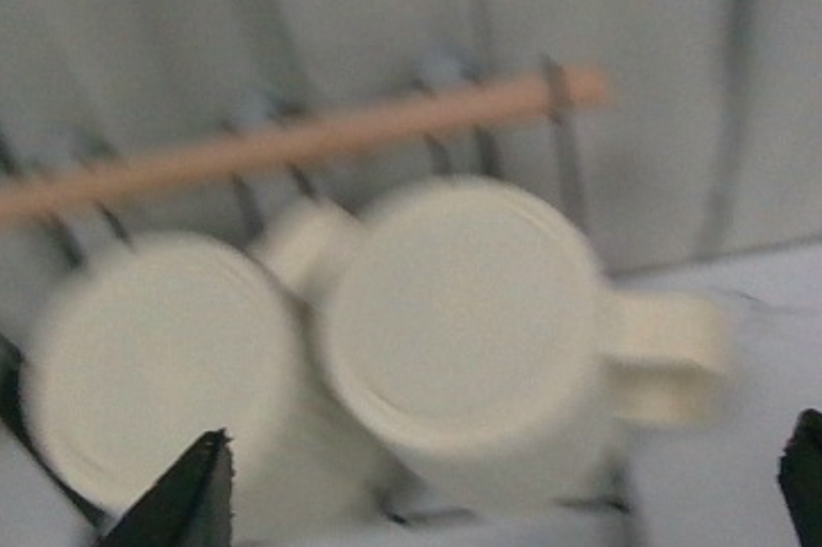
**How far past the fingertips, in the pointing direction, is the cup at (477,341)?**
10.5 cm.

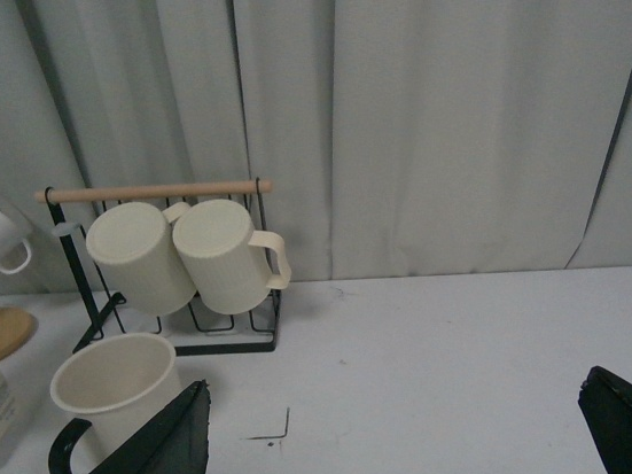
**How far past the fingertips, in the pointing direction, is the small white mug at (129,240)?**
30.3 cm.

